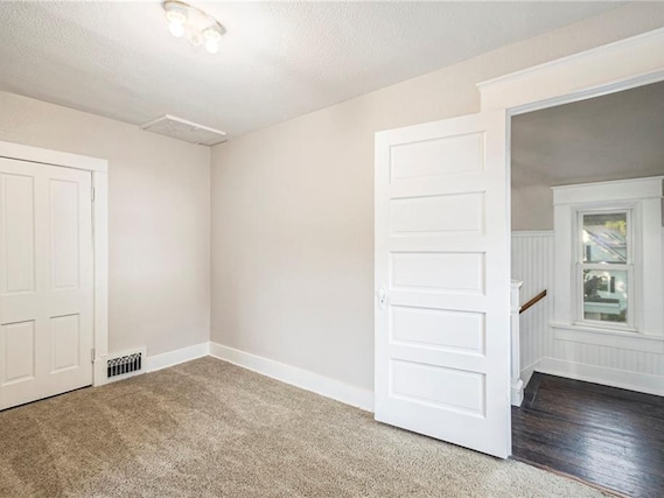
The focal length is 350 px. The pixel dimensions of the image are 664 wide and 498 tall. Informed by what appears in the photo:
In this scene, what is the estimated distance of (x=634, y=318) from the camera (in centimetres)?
367

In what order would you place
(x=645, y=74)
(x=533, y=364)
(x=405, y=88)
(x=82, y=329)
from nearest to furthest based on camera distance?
(x=645, y=74), (x=405, y=88), (x=82, y=329), (x=533, y=364)

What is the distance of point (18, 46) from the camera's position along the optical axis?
2099 millimetres

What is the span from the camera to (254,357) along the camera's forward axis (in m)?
3.64

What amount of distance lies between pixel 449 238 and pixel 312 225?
1.32 m

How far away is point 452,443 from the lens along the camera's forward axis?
2.26m

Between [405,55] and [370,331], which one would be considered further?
[370,331]

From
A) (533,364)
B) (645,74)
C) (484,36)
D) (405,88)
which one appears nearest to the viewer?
(645,74)

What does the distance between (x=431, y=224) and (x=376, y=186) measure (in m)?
0.51

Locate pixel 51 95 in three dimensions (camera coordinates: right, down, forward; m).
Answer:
(-2.25, -1.24, 2.75)

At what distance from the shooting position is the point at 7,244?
2.69m

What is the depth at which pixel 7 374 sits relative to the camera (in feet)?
8.91

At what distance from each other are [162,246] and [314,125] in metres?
2.06

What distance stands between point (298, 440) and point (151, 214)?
105 inches

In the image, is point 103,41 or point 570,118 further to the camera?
point 570,118

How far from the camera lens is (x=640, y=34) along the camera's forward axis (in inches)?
69.9

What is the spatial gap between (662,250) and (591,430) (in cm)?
208

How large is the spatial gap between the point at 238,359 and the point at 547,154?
3.86 metres

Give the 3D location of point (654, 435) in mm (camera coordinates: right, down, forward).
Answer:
(2332, 1353, 2564)

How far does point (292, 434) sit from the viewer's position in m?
2.40

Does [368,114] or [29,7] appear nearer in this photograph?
[29,7]

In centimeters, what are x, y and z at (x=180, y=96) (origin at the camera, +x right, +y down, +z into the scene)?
(-124, -125, 281)

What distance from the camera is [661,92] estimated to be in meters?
2.48
